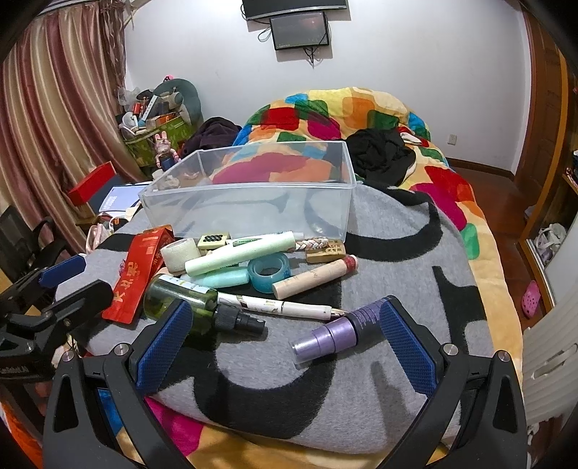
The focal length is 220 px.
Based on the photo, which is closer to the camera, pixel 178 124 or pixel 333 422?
pixel 333 422

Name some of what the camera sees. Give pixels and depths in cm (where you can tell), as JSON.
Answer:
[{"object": "pale green tube", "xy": [238, 252], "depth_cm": 20.0}, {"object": "clear plastic bin", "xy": [253, 202]}, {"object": "white pen", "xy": [278, 306], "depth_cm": 17.0}, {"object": "gauze roll", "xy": [177, 254], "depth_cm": 20.0}, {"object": "blue tape ring", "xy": [269, 272]}, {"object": "smooth purple bottle", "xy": [336, 335], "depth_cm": 13.5}]

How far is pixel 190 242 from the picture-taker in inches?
8.34

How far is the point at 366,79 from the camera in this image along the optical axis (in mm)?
1270

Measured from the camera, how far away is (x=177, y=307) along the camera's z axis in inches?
3.69

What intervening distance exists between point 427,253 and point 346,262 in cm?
10.4

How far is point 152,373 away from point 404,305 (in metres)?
0.188

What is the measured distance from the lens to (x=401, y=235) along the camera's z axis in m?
0.241

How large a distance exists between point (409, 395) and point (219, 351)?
0.145 meters

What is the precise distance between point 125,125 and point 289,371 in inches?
87.45

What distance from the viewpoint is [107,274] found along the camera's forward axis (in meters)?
0.235

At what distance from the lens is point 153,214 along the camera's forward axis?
0.257 m

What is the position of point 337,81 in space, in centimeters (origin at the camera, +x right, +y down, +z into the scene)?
(40.1, -119.2, 133.8)

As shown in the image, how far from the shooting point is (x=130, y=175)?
1536 millimetres

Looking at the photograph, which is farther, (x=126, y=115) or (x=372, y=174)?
(x=126, y=115)

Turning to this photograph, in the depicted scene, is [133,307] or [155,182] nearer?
[133,307]

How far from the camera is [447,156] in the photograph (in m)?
1.507

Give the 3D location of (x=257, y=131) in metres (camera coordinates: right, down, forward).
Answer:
(-0.104, -0.423, 0.799)
